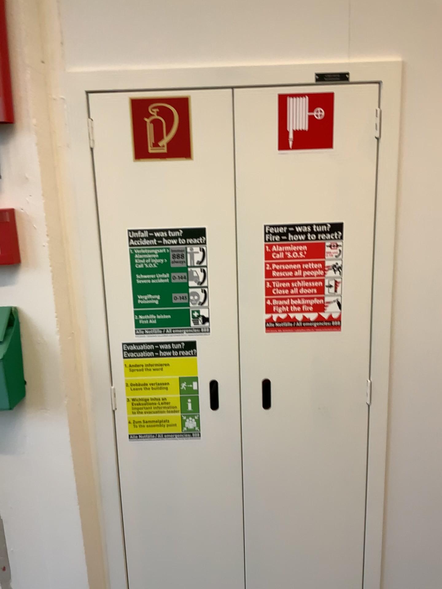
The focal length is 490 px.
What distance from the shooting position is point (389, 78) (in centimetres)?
117

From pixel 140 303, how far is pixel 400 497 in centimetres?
92

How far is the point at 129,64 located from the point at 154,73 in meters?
0.07

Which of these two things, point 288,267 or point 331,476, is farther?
point 331,476

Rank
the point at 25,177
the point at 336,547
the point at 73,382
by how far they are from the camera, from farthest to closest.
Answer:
the point at 336,547 → the point at 73,382 → the point at 25,177

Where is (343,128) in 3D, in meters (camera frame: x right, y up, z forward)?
(0.30, 0.39, 1.20)

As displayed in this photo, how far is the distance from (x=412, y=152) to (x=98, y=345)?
94 cm

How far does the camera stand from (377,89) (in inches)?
46.2

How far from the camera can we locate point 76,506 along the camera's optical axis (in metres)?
1.37

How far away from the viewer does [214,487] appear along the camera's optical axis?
1.39 metres

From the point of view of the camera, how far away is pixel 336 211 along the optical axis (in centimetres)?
124

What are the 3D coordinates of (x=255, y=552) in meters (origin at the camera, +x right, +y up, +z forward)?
(0.10, -0.77, 1.43)

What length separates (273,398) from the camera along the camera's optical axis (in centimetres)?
133

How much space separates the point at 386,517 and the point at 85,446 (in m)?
0.89

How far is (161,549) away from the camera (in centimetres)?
144

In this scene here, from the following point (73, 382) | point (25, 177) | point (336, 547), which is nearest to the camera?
point (25, 177)

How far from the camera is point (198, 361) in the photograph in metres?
1.32

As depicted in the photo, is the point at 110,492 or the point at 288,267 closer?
the point at 288,267

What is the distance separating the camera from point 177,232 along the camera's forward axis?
1249mm

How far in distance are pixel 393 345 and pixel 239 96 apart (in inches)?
29.6

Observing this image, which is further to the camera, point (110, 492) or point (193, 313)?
point (110, 492)

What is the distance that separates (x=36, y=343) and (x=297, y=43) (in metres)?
0.98

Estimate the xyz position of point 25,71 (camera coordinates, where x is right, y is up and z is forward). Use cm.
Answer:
(-45, 50, 113)
